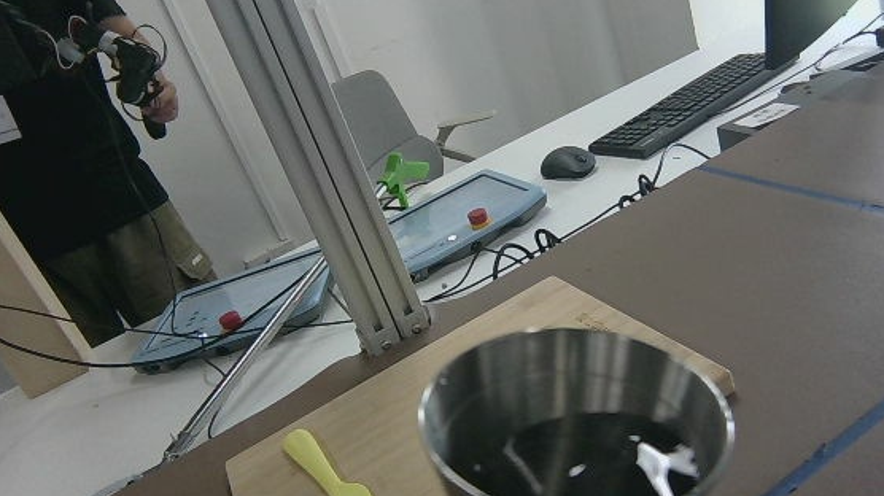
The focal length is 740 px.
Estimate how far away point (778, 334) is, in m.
0.548
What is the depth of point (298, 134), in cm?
61.3
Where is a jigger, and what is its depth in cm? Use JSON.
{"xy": [539, 418], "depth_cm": 20.9}
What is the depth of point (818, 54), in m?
1.376
